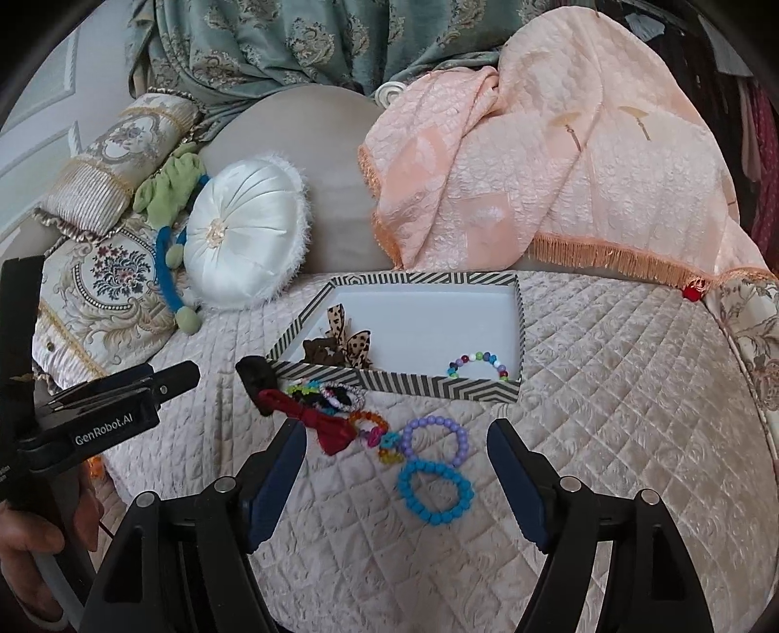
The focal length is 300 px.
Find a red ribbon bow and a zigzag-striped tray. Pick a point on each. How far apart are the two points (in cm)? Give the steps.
Red ribbon bow: pixel (336, 434), depth: about 29.1 cm
Zigzag-striped tray: pixel (447, 387), depth: about 31.1 cm
Difference in the image plane: about 12.3 cm
Depth difference = 31.1 - 29.1 = 2.0 cm
Straight-line distance = sqrt(difference in the image plane^2 + depth difference^2) = sqrt(12.3^2 + 2.0^2) = 12.5 cm
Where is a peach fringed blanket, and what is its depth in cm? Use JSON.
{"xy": [577, 150], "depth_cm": 35.3}
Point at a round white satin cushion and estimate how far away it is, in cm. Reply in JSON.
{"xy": [247, 227], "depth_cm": 54.6}
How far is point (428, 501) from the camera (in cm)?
23.6
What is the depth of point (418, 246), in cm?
55.8
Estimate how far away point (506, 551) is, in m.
0.18
